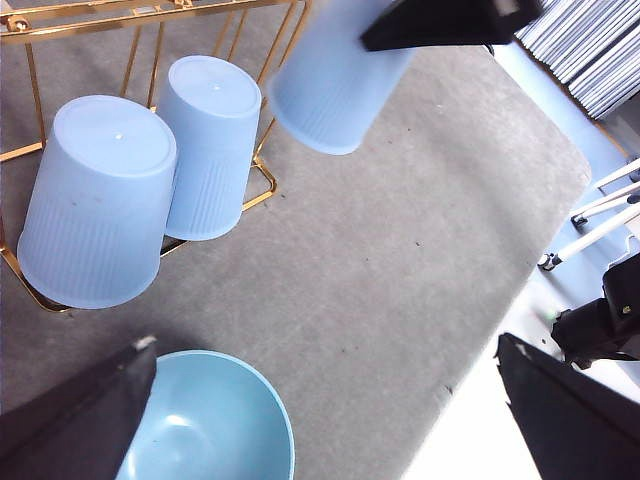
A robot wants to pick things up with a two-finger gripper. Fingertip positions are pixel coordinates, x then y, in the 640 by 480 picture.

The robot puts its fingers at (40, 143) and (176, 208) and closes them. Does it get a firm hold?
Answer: Yes

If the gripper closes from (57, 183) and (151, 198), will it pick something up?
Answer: No

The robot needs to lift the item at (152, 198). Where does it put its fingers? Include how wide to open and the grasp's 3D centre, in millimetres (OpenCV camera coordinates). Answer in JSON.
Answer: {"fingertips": [[12, 172], [188, 207]], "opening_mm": 85, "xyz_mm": [-117, -26, 242]}

